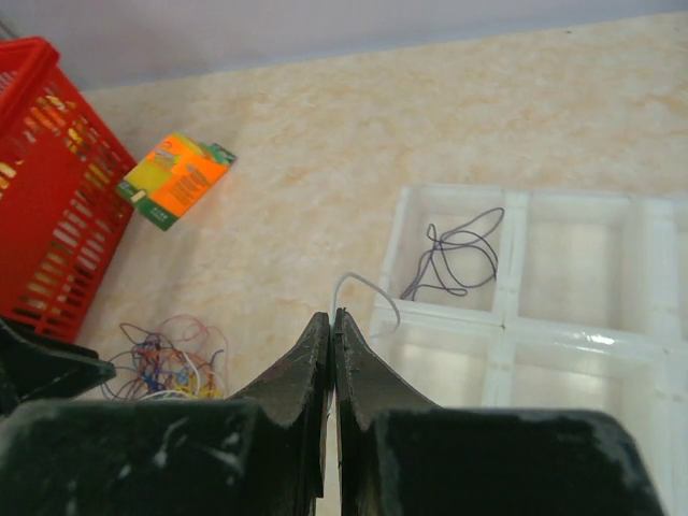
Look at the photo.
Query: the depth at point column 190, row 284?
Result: 58.5 centimetres.
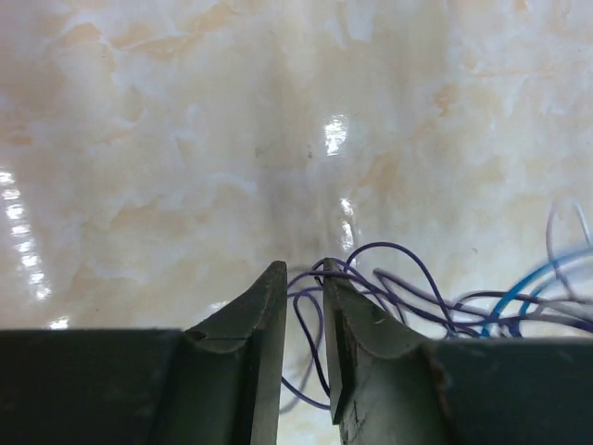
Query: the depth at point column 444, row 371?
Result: 3.2 centimetres.
